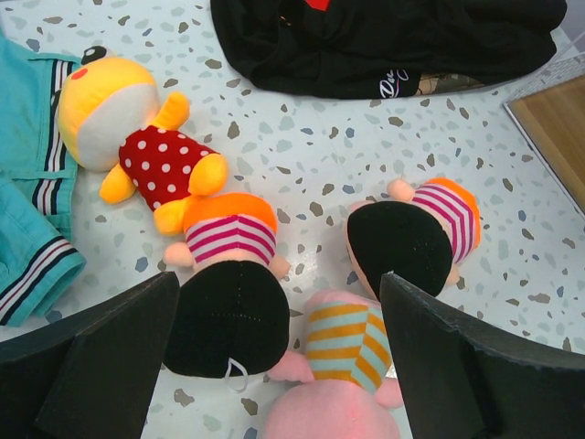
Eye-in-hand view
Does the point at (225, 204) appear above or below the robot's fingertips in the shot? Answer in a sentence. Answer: In the shot, the point at (225, 204) is above the robot's fingertips.
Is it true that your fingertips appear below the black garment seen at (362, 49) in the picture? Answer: Yes.
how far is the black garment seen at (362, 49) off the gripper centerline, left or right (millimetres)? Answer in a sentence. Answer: The side-to-side move that centers the gripper on the black garment seen at (362, 49) is 98 mm right.
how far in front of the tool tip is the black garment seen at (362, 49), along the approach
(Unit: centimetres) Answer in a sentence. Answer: Ignoring sideways offset, the black garment seen at (362, 49) is ahead of the fingertips along the gripper's pointing direction by 41.2 cm.
